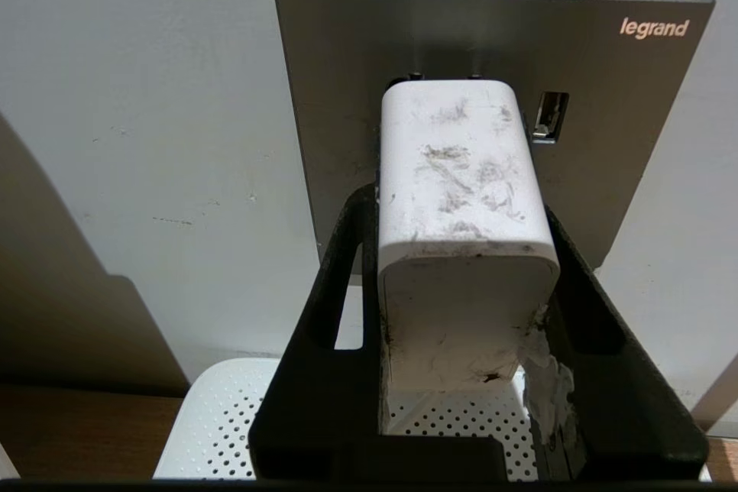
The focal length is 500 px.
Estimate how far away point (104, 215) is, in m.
0.174
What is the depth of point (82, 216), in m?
0.175
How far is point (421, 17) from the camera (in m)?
0.105
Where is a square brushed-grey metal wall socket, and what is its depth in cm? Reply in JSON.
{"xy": [588, 43], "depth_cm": 10.6}
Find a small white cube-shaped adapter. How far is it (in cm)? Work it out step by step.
Position in the image: (466, 260)
Edges: (379, 236), (550, 233)
Size in pixels = √((550 - 379)² + (236 - 233)²) = 171 px
Real size ≈ 3.1 cm
Depth = focal length · real size / size in pixels = 500 · 3.1 / 171 = 9.1 cm
